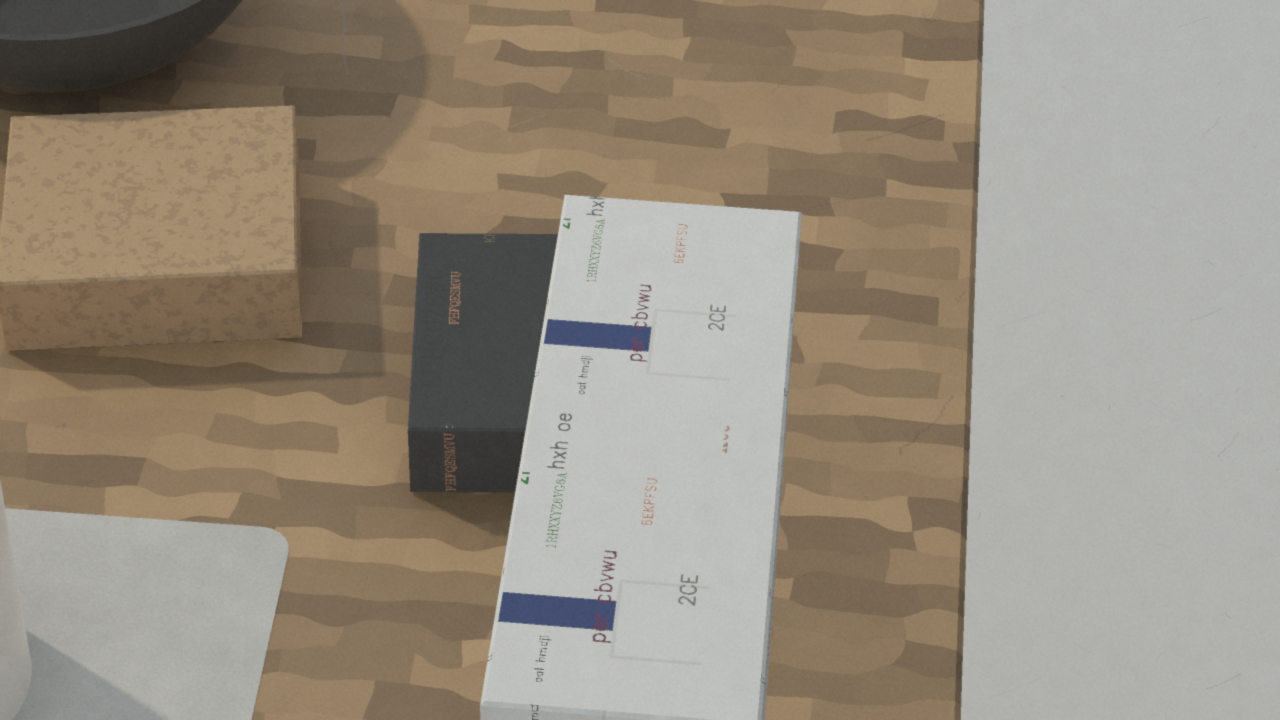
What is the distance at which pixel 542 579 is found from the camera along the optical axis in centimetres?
66.2

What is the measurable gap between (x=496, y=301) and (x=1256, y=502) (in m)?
1.205

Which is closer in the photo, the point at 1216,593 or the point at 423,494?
the point at 423,494

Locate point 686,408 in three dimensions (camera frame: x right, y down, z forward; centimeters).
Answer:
(1.0, 1.1, 70.1)

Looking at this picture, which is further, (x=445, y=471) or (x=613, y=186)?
(x=613, y=186)

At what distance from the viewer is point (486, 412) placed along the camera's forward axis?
93.6 cm

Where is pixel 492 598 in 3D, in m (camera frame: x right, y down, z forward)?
(-0.043, 0.070, 0.919)

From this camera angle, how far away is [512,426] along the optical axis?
93.2 centimetres

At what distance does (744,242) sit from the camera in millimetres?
742

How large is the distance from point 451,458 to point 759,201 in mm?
170

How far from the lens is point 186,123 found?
1.030 metres

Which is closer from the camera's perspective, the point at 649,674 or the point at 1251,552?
the point at 649,674

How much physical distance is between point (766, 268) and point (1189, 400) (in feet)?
4.791

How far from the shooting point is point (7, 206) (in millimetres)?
997

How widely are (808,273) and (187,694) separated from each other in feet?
0.850

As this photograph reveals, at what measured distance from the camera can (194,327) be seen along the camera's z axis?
99.0 centimetres

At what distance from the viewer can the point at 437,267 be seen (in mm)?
983

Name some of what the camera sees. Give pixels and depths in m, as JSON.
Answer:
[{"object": "box", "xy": [151, 228], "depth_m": 0.991}]
